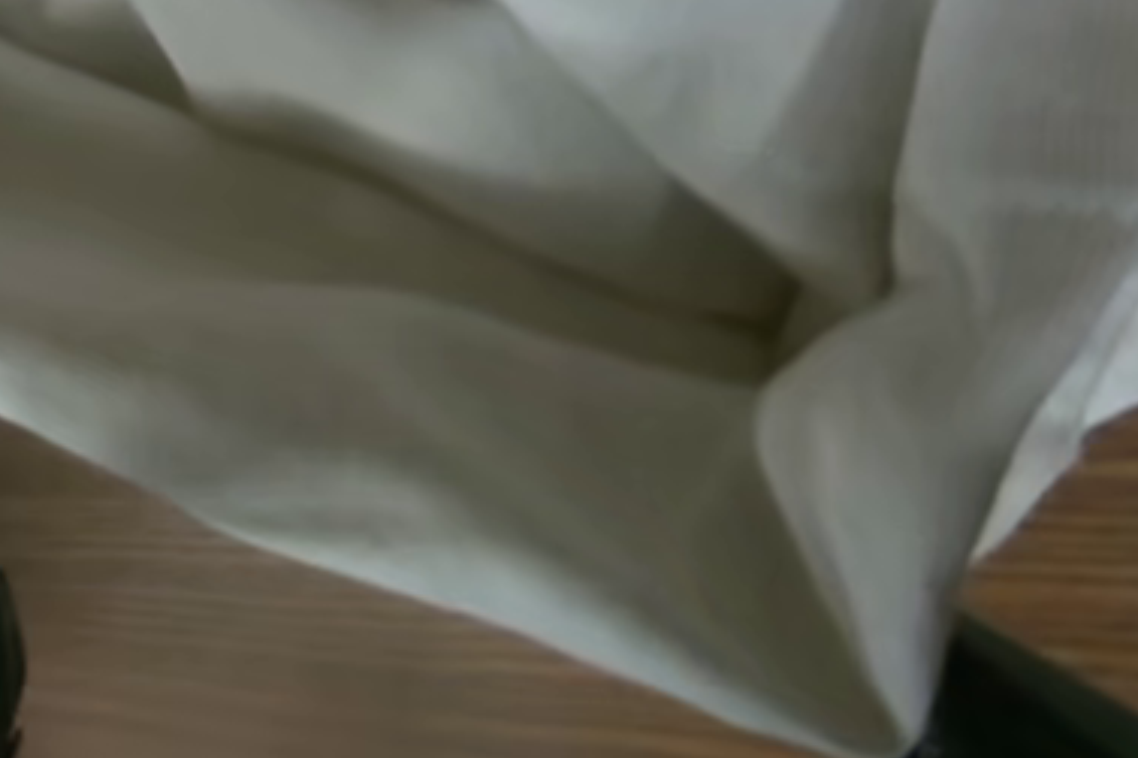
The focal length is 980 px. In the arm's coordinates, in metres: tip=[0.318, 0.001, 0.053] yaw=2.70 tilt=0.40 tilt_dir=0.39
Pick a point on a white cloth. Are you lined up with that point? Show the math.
White cloth: pixel (559, 140)
Where the gripper would land: (554, 291)
Offset right in the image ~ -0.002 m
Offset up in the image ~ 0.019 m
Image right, in the arm's axes = (cos(yaw), sin(yaw)) = (cos(2.70), sin(2.70)) = (-0.904, 0.427)
Image up, in the arm's axes = (-sin(yaw), cos(yaw)) = (-0.427, -0.904)
Move = offset right * image right + offset up * image up = -0.002 * (-0.904, 0.427) + 0.019 * (-0.427, -0.904) = (-0.006, -0.018) m
Goal = tip + move = (0.318, 0.001) + (-0.006, -0.018) = (0.312, -0.017) m
Distance to move = sqrt((-0.006)**2 + (-0.018)**2) = 0.019 m
Lined up (within 0.02 m)? 0.019 < 0.02, so yes
